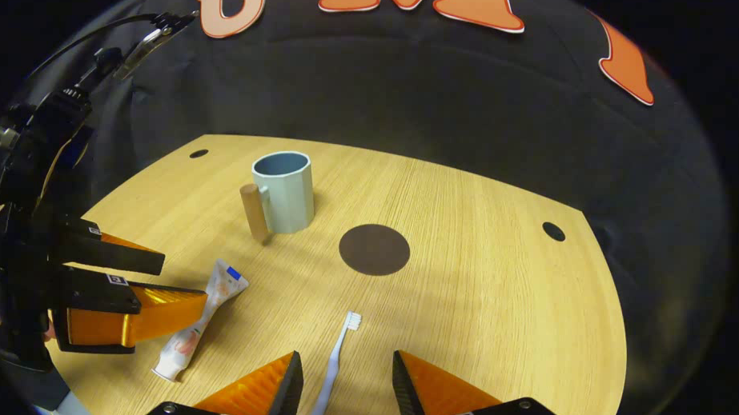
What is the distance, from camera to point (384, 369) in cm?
19.3

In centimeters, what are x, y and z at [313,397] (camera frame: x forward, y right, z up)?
(16.0, -4.5, -18.5)

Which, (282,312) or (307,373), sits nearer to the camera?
(307,373)

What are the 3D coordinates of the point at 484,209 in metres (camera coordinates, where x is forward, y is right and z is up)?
(0.436, 0.210, 0.002)

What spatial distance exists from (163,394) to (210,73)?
0.772 meters

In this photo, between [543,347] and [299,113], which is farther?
[299,113]

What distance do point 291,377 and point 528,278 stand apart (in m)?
0.339

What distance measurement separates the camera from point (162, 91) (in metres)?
0.507

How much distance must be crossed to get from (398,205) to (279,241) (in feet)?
0.657

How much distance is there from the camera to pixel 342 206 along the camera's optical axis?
1.328 ft

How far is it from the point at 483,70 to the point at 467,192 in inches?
10.69

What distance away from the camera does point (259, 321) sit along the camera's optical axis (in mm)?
222

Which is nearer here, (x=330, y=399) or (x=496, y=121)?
(x=330, y=399)

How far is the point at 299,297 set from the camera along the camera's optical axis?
254 mm

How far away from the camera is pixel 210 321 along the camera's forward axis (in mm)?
209

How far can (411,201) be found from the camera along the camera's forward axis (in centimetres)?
43.6

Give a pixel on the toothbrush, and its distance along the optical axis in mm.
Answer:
(329, 379), 176 mm

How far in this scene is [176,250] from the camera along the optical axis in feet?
0.949
